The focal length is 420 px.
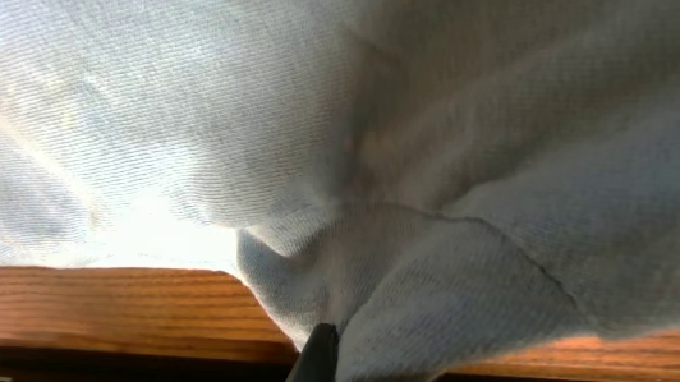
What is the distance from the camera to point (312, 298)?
0.421 ft

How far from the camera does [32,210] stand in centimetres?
14.8

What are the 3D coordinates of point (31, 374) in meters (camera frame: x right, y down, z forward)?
(-0.179, 0.107, 0.242)

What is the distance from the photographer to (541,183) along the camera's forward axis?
3.59 inches

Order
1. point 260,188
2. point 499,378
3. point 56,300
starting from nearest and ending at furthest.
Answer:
point 260,188 → point 499,378 → point 56,300

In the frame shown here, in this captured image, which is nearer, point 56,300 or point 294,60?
point 294,60

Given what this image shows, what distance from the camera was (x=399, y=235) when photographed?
4.34 inches

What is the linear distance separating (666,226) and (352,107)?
73 millimetres

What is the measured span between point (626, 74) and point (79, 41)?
12.5cm

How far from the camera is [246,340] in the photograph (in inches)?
7.47

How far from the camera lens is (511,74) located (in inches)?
3.46

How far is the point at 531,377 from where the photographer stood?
0.155 meters

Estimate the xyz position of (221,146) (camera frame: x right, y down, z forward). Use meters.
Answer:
(-0.031, -0.012, 0.112)

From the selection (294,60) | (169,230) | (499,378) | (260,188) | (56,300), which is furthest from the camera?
(56,300)

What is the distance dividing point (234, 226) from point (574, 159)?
0.308 ft

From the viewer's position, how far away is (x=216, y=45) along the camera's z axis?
9.8 cm

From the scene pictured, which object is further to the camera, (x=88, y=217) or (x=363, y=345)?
(x=88, y=217)

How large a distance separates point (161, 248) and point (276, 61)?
0.085m

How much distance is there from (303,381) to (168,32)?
83mm

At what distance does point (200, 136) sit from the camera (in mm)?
112

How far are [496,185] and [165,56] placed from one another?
8.6 cm

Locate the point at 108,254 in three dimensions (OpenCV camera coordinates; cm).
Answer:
(-8.6, 2.4, 15.6)

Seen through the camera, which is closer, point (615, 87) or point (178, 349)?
point (615, 87)
